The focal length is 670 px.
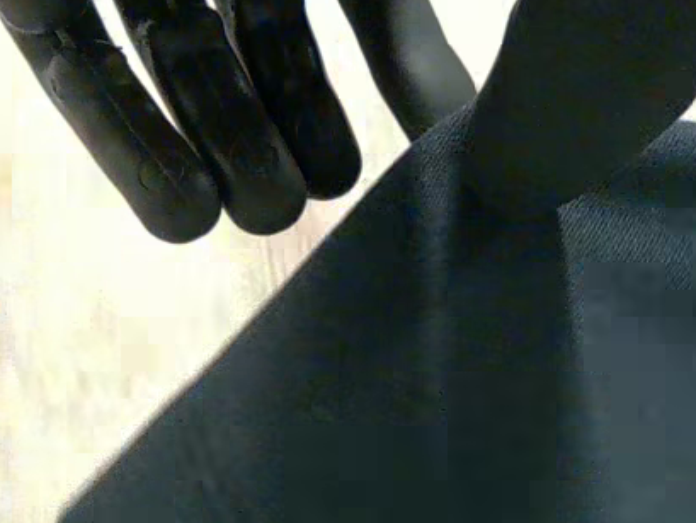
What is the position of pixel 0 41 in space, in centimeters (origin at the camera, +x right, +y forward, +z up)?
(-32.0, 60.2, 20.3)

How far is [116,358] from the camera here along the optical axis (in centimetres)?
64.7

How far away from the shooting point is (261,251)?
2.260 ft

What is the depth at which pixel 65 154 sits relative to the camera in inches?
24.53

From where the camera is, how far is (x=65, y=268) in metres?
0.629

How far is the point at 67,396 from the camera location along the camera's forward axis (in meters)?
0.633

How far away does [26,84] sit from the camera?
0.612m

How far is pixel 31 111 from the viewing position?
2.005 ft

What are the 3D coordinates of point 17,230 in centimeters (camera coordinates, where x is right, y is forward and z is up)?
(-30.6, 61.4, 2.9)

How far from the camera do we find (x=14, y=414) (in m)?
0.618

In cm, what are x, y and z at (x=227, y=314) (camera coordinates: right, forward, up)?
(-12.3, 67.9, -5.3)

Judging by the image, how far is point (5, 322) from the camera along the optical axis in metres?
0.613
